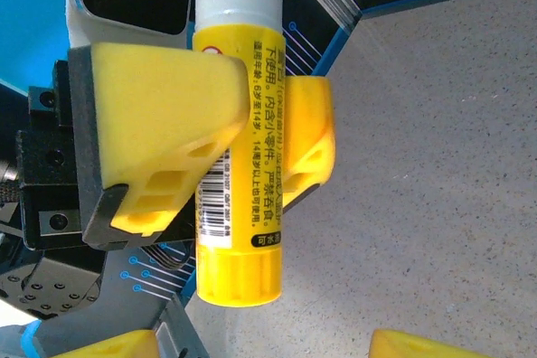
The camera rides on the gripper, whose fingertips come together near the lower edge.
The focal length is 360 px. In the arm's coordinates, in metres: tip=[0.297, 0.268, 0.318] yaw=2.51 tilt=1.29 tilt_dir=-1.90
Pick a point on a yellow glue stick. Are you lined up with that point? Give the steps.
Yellow glue stick: at (240, 193)
Going straight down, the gripper lands: below the picture
Gap right in the picture ≈ 0.017 m
Gap up in the picture ≈ 0.028 m
Picture right, in the arm's axes = (cos(yaw), sin(yaw)) = (cos(2.51), sin(2.51)) = (-0.807, 0.590)
Picture up, in the arm's axes = (-sin(yaw), cos(yaw)) = (-0.590, -0.807)
Move = gap right × picture right + gap up × picture up = 0.017 × (-0.807, 0.590) + 0.028 × (-0.590, -0.807) = (-0.030, -0.013) m
Target = tip + move = (0.297, 0.268) + (-0.030, -0.013) = (0.267, 0.255) m
Distance to move = √((-0.030)² + (-0.013)²) = 0.033 m
Lined up (within 0.02 m)? 0.033 ≥ 0.02, so no
